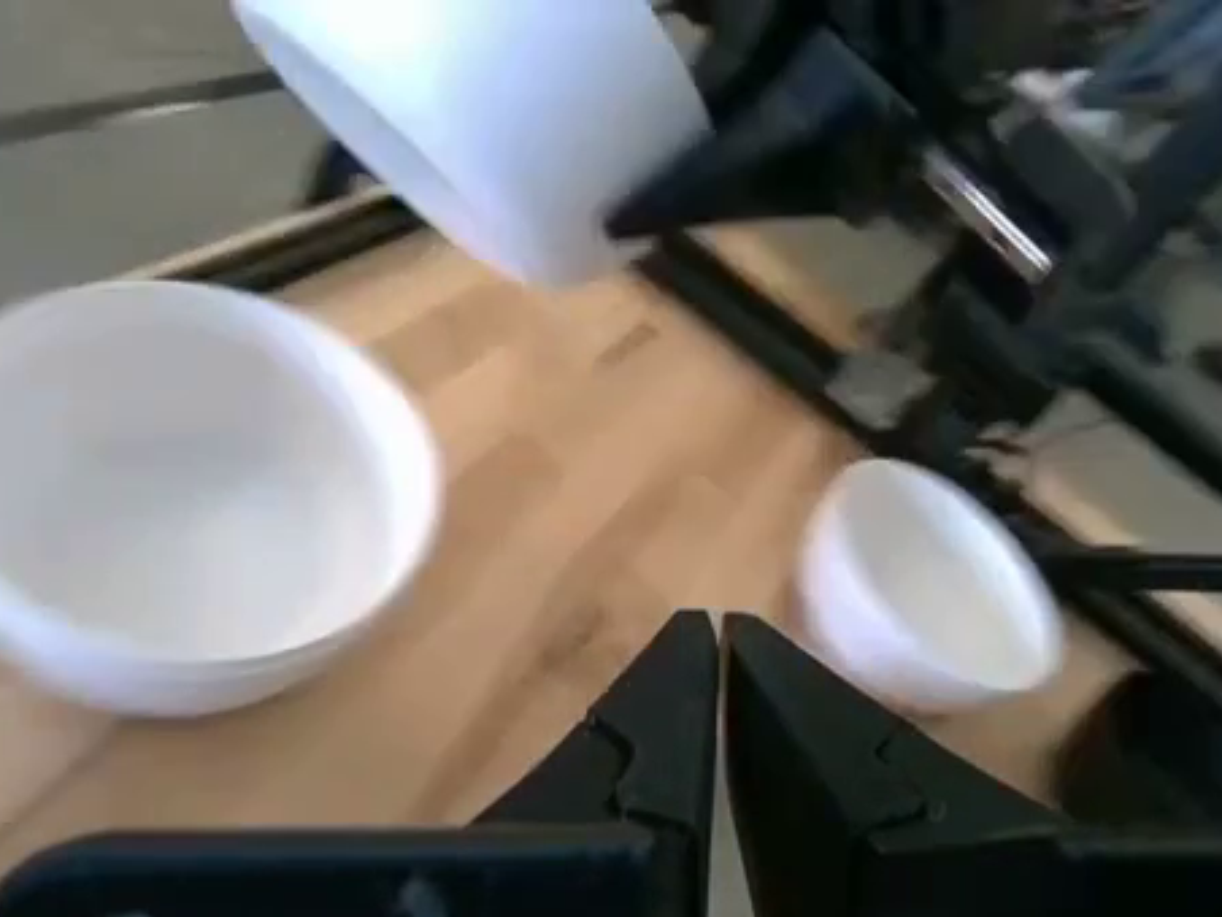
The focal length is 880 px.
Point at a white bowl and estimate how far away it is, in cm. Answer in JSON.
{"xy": [915, 555], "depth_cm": 56.9}
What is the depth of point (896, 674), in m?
0.47
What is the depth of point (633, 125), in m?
0.22
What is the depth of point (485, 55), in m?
0.20
